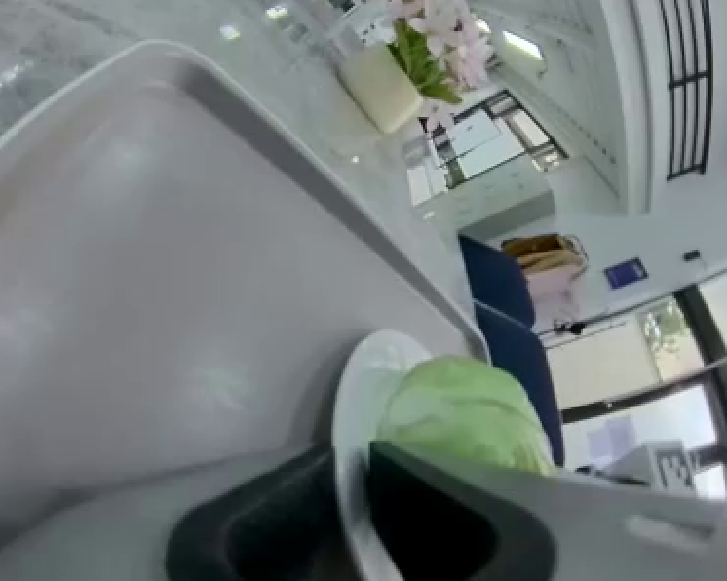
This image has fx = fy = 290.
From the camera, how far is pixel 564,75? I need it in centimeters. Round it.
The camera is 296 cm from pixel 564,75.

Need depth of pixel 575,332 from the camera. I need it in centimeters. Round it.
272 cm, roughly.

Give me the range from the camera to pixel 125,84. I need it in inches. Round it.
It's roughly 3 in from the lens.

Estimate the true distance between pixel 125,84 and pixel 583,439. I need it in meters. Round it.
Best guess: 3.93 m.

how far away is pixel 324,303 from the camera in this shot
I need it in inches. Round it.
Maybe 6 in.

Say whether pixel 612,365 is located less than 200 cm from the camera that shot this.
No

